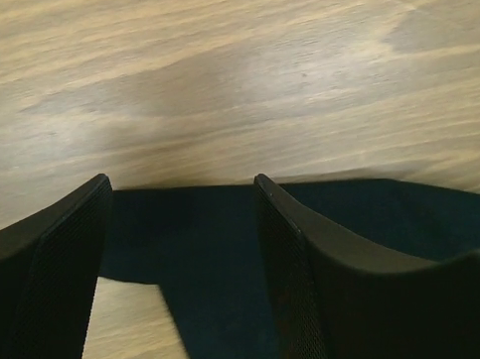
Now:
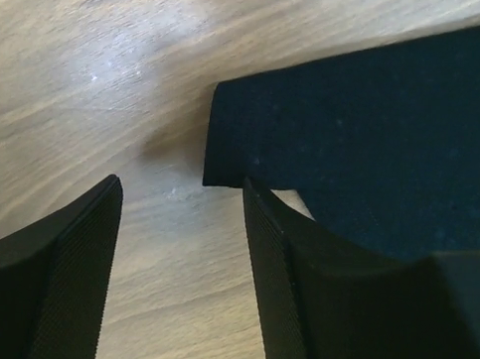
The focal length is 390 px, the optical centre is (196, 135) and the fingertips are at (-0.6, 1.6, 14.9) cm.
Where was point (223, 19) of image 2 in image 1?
[129, 143]
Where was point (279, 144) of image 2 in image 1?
[148, 245]
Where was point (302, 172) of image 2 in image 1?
[161, 270]
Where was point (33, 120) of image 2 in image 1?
out of view
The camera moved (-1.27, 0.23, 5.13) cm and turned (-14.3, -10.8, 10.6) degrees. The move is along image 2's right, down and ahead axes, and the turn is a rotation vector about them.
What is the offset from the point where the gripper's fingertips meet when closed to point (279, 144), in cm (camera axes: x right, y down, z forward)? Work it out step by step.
Same point in image 1: (148, 245)
Lens distortion: small
With the camera's turn undone = (148, 245) rotated by (14.3, 10.8, -10.6) degrees = (234, 145)
Parallax in x = 234 - 279 = -45 px
Pixels from centre = 234 - 196 = 38 px
Depth = (focal length × move right - pixels from centre × move ahead) / parallax = (390 × (-1.27) - 38 × 5.13) / (-45) = (-495.3 - 194.94) / (-45) = -690.24 / (-45) = 15.3 cm
Right of the camera = (x - centre x) × depth / focal length = (279 - 196) × 15.3 / 390 = 3.3 cm
Down from the camera = (y - centre y) × depth / focal length = (144 - 135) × 15.3 / 390 = 0.4 cm
Offset = (right, down, depth) - fingertips = (3.3, 0.4, 15.3) - (-0.6, 1.6, 14.9) = (3.9, -1.2, 0.4) cm
Would closing now pinch that exact spot? maybe
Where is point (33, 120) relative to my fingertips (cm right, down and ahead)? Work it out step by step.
Same point in image 1: out of view, so can't triangulate
Depth by eye ≈ 16.7 cm
Right of the camera = (x - centre x) × depth / focal length = (33 - 196) × 16.7 / 390 = -7.0 cm
Down from the camera = (y - centre y) × depth / focal length = (120 - 135) × 16.7 / 390 = -0.6 cm
Offset = (right, down, depth) - fingertips = (-7.0, -0.6, 16.7) - (-0.6, 1.6, 14.9) = (-6.4, -2.2, 1.8) cm
Would closing now pinch that exact spot? no
